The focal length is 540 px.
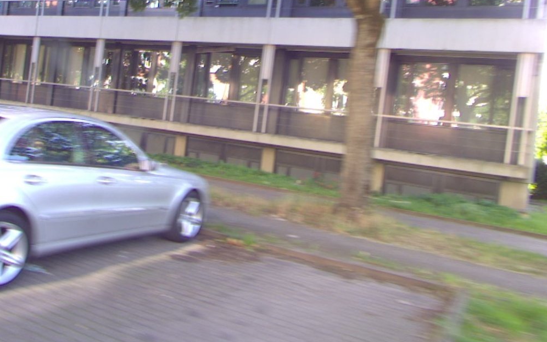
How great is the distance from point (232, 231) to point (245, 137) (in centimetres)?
1165

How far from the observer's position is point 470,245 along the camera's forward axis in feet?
27.8

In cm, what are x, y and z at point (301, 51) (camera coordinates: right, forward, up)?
(93, 1909, 404)

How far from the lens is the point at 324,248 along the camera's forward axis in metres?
7.07

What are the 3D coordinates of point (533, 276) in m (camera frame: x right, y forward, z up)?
(3.12, 7.26, -1.23)

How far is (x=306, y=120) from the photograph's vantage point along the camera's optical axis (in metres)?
18.2

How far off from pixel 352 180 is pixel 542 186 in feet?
63.7

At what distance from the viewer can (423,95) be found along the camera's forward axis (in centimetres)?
1802

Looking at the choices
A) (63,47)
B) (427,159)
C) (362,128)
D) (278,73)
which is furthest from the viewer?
(63,47)

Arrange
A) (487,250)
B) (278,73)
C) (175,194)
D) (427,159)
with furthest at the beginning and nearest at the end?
(278,73) → (427,159) → (487,250) → (175,194)

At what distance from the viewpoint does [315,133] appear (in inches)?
749

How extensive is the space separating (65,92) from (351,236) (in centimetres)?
1897

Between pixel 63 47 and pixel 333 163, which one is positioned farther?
pixel 63 47

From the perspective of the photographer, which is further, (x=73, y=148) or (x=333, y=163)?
(x=333, y=163)

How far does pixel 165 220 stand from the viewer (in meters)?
6.31

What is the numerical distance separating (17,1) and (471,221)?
21088 mm

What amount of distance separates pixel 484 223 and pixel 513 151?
20.2 feet

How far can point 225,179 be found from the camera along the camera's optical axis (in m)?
13.3

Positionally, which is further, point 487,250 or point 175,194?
point 487,250

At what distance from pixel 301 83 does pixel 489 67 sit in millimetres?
5881

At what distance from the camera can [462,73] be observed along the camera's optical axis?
1763 centimetres

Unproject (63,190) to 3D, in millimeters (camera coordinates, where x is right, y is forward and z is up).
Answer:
(-1877, 4659, -174)

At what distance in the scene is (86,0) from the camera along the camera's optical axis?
70.7ft
